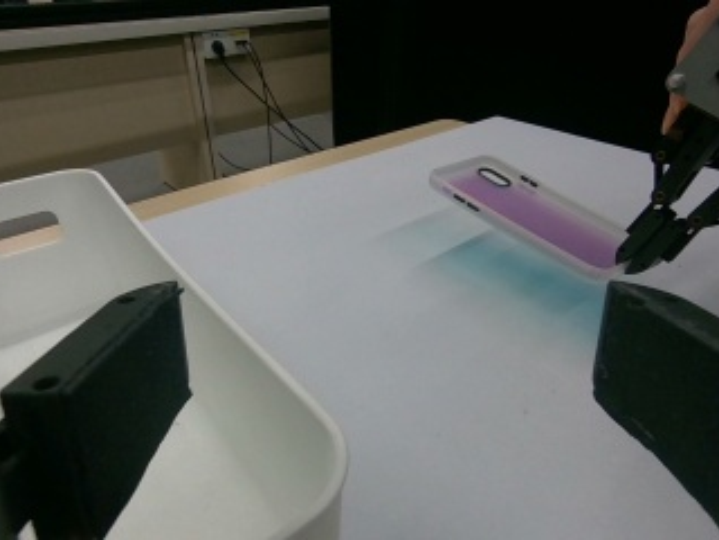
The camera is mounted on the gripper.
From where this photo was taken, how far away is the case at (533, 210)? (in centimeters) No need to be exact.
35 centimeters
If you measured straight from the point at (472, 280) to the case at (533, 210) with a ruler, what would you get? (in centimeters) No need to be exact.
7 centimeters
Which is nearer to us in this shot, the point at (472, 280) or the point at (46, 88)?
The point at (472, 280)
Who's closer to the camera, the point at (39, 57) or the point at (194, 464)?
The point at (194, 464)
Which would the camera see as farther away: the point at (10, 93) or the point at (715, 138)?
The point at (10, 93)
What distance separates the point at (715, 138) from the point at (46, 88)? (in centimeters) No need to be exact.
156 centimeters
